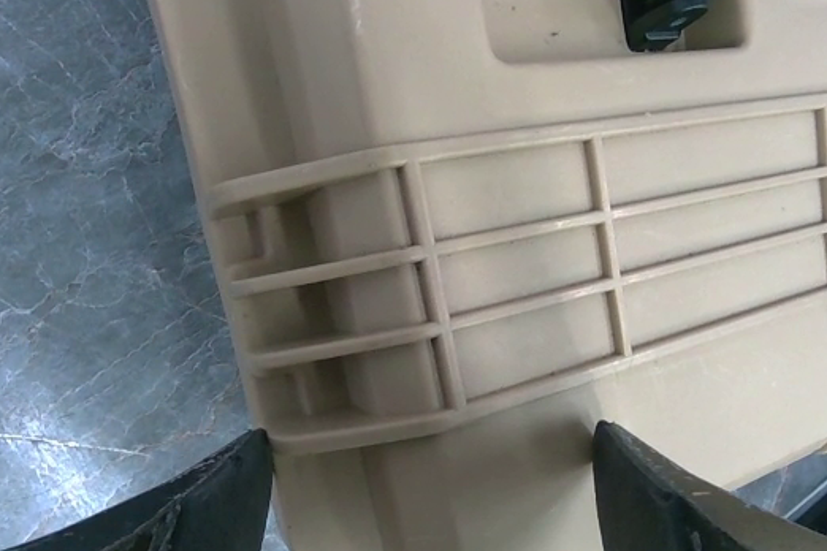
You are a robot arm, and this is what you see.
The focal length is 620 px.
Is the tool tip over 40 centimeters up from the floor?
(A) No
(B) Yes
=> (A) No
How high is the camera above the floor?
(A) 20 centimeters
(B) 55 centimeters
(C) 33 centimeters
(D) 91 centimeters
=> (C) 33 centimeters
